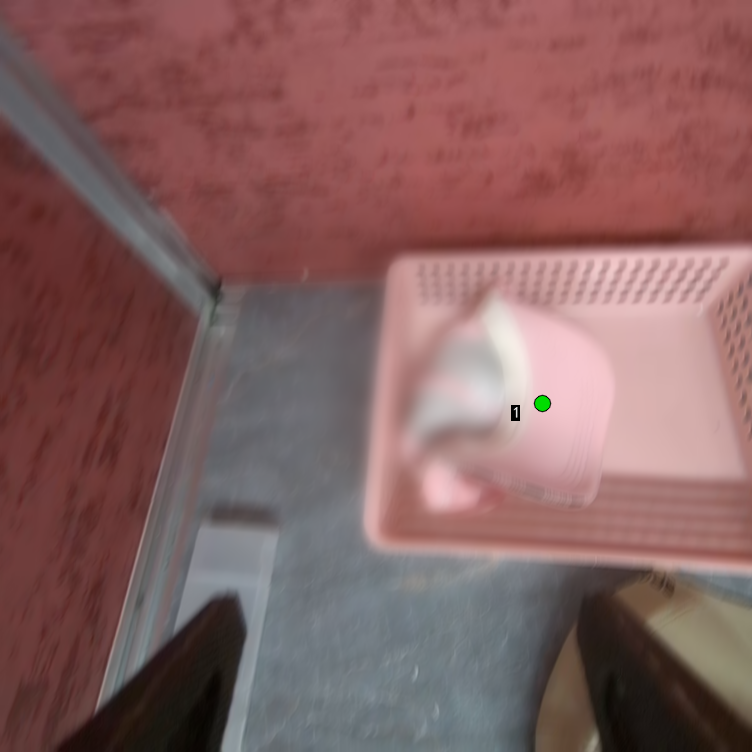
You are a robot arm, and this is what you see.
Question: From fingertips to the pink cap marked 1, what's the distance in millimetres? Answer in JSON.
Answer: {"result_mm": 335}

